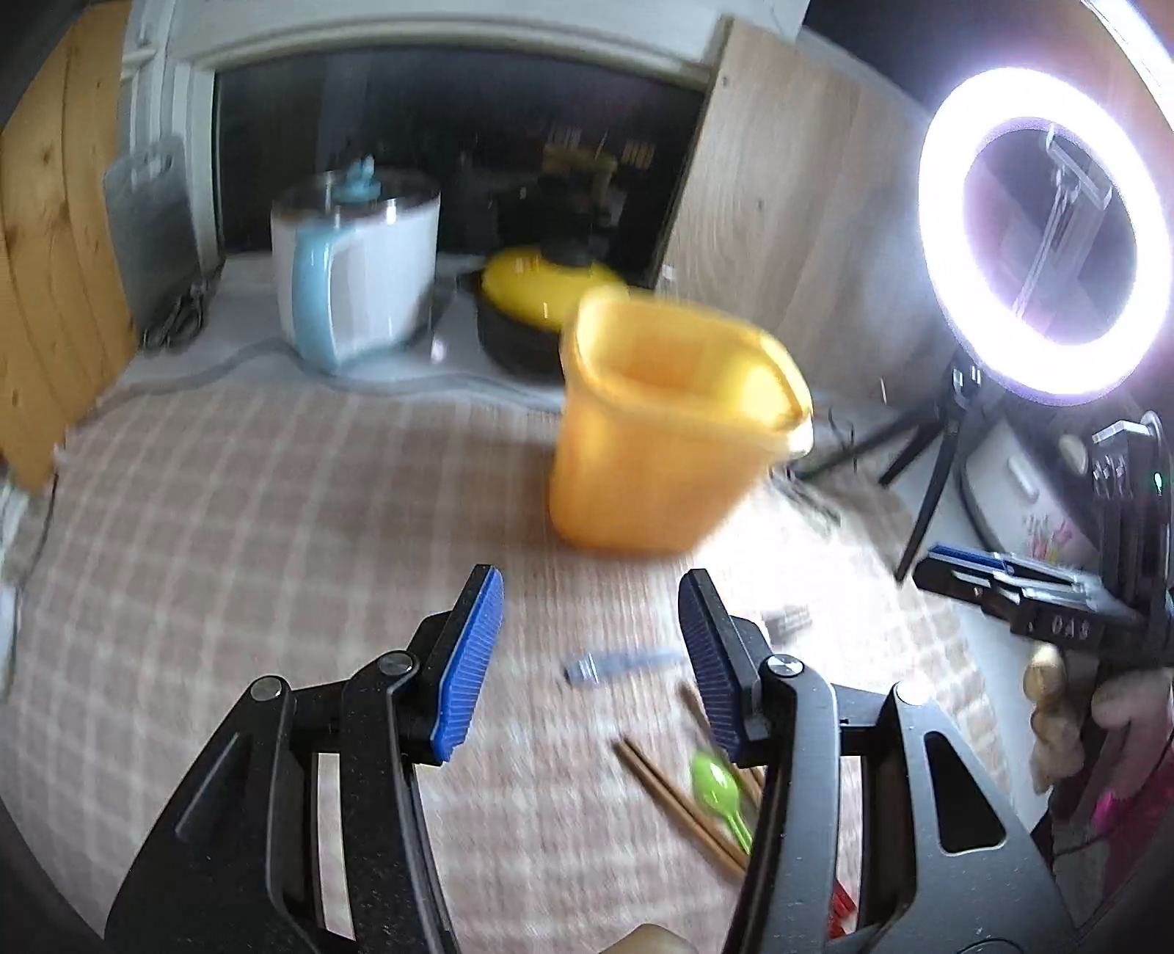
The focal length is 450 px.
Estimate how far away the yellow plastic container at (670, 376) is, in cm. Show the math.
Real span ~ 16.8 cm
Edge pixels: (673, 552), (693, 304)
Span in pixels = sqrt((693 - 673)**2 + (552 - 304)**2) = 249 px
Distance from the camera = focal length * real span / span in pixels = 450 * 16.8 / 249 = 30.4 cm
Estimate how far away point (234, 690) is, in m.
0.172
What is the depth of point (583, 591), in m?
0.283
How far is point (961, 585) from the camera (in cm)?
15.3
